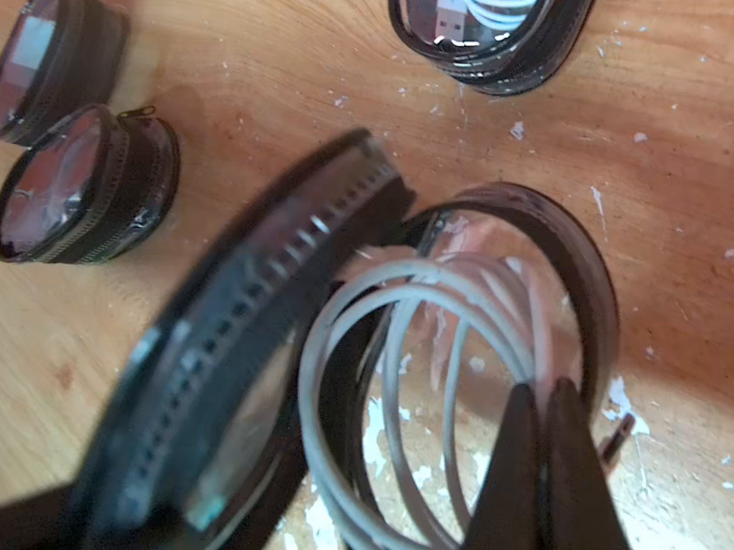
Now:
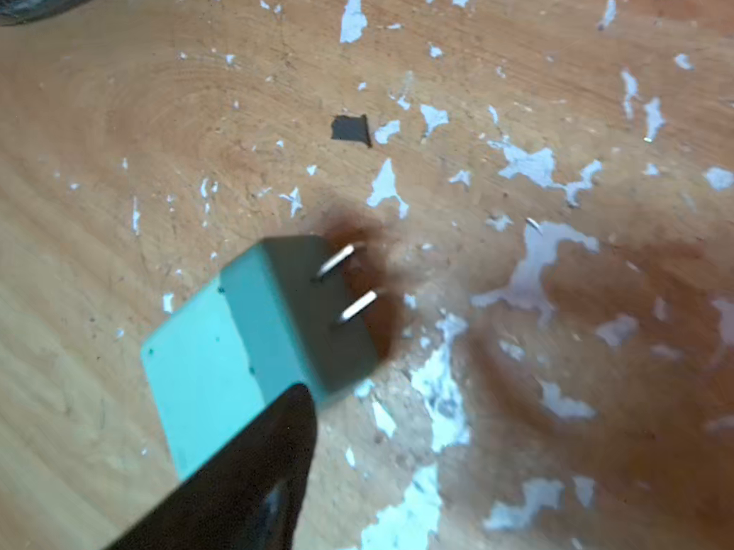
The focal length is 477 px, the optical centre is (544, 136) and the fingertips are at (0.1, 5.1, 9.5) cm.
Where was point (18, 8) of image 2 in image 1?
[98, 256]
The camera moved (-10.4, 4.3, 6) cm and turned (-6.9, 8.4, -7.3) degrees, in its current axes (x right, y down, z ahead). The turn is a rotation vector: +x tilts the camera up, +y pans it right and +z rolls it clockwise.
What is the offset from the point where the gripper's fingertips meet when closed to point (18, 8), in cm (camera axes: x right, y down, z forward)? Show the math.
In image 1: (98, 256)
Lens distortion: small, but non-square pixels can throw off triangulation
Estimated depth ≈ 17.7 cm
Right of the camera ≈ -19.6 cm
Down from the camera ≈ -4.4 cm
From the fingertips = (right, down, depth) − fingertips = (-19.6, -4.4, 17.7) − (0.1, 5.1, 9.5) = (-19.7, -9.5, 8.2) cm
If I closed now, would that point be between the fingertips? no
